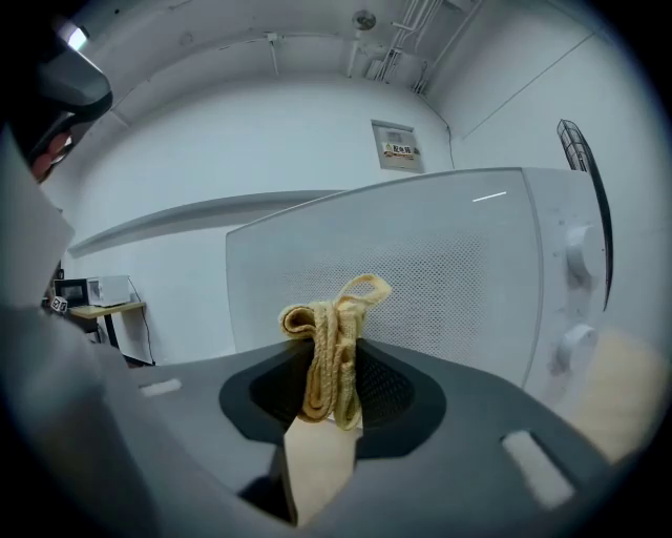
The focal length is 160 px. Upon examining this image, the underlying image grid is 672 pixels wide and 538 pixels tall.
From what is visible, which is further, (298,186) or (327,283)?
(298,186)

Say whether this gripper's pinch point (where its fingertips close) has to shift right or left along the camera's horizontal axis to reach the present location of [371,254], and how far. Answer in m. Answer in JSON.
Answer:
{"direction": "right", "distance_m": 0.034}

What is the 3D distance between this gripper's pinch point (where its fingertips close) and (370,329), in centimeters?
3.5

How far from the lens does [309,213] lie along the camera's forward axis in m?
0.15

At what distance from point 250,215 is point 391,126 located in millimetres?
1503

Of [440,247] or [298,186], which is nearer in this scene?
[440,247]

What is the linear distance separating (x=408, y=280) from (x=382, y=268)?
2.1 cm

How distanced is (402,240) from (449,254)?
0.04 metres

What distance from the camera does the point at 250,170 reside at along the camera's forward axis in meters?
0.97

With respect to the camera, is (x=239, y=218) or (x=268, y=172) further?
(x=239, y=218)

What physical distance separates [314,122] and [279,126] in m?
0.28

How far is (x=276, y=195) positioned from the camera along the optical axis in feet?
3.47

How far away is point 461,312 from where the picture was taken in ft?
0.30

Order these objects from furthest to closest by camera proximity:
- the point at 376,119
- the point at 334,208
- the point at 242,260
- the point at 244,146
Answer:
the point at 376,119 → the point at 244,146 → the point at 242,260 → the point at 334,208

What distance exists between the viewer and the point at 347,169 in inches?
42.11

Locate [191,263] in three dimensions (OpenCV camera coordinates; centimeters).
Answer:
(-119.4, 0.2, 103.7)

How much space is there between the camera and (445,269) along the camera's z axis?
0.321ft

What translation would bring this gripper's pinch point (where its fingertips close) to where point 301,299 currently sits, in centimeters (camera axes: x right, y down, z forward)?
(-2.7, -1.7, 4.5)

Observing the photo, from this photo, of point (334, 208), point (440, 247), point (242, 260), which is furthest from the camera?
point (242, 260)

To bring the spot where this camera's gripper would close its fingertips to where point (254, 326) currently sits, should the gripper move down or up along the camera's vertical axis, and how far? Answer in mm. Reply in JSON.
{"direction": "down", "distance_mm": 30}

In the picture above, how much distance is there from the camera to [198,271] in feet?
3.43

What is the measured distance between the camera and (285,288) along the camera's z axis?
16.0 centimetres

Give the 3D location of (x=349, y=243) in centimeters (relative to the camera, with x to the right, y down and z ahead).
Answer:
(1.0, -1.6, 12.9)

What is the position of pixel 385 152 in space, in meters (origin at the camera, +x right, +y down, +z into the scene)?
(0.416, -0.935, 1.159)

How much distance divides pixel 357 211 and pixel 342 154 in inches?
48.24

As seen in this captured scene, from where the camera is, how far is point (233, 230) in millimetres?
206

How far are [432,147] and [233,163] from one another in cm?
175.6
